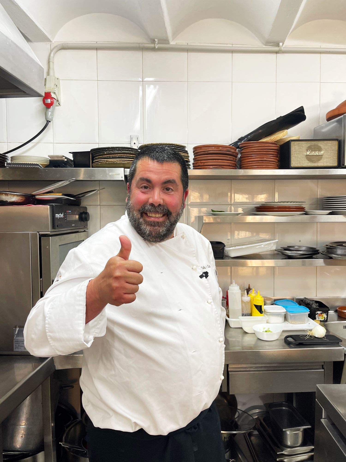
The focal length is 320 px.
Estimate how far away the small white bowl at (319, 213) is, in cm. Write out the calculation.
Opposite edges: (305, 212), (330, 212)
Physical size ≈ 17.1 cm
Apparent size = 330 - 305 = 25 px
Depth = focal length · physical size / apparent size = 320 · 17.1 / 25 = 218.9 cm
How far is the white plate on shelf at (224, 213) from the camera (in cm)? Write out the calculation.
Opposite edges: (210, 213), (242, 213)
Physical size ≈ 21.3 cm
Apparent size = 242 - 210 = 32 px
Depth = focal length · physical size / apparent size = 320 · 21.3 / 32 = 213.0 cm
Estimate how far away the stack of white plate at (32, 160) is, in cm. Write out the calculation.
Opposite edges: (10, 159), (49, 162)
Physical size ≈ 25.0 cm
Apparent size = √((49 - 10)² + (162 - 159)²) = 39 px
Depth = focal length · physical size / apparent size = 320 · 25.0 / 39 = 205.1 cm
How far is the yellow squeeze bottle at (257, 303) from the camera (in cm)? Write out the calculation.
Opposite edges: (258, 290), (257, 316)
Physical size ≈ 17.5 cm
Apparent size = √((258 - 257)² + (316 - 290)²) = 26 px
Depth = focal length · physical size / apparent size = 320 · 17.5 / 26 = 215.4 cm
